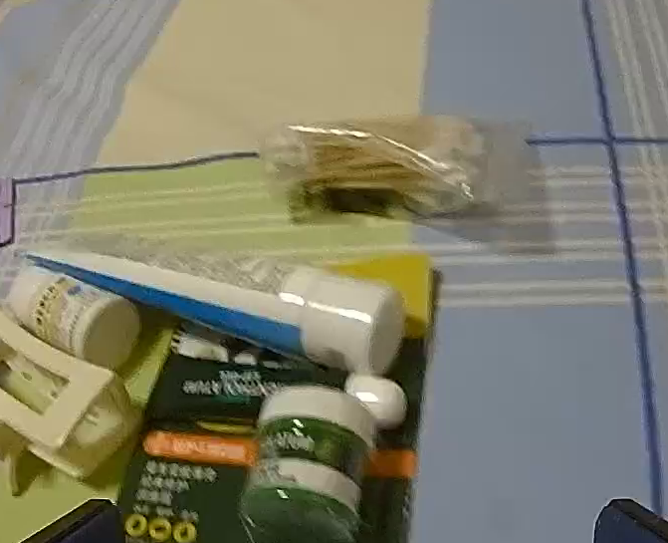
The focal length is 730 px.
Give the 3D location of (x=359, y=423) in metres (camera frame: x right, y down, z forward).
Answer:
(0.007, 0.042, 0.200)

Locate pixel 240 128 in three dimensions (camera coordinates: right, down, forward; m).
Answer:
(-0.041, -0.063, 0.321)

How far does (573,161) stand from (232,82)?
0.541 ft

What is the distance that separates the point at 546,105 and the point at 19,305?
8.70 inches

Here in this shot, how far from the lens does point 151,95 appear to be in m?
0.35

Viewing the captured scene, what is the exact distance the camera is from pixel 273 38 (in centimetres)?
35.9

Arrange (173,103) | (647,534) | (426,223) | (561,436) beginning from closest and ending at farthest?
1. (647,534)
2. (561,436)
3. (426,223)
4. (173,103)

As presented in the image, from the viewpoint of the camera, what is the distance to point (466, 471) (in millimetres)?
206

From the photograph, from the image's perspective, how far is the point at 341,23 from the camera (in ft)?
1.16

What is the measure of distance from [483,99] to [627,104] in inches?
2.40

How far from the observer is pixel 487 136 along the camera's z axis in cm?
28.5

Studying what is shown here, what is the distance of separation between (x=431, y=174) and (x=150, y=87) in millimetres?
175

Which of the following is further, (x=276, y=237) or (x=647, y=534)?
(x=276, y=237)

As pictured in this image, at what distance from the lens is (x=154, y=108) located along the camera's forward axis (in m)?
0.34

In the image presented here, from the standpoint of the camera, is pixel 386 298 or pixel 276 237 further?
pixel 276 237

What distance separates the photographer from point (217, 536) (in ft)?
0.67

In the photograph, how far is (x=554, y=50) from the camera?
1.025 ft

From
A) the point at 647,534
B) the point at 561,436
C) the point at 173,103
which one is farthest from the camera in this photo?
the point at 173,103

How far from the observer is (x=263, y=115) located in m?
0.32

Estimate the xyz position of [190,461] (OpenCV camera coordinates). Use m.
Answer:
(-0.045, 0.059, 0.223)

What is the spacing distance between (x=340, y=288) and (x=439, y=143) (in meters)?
0.07

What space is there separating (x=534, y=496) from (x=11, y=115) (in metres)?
0.33
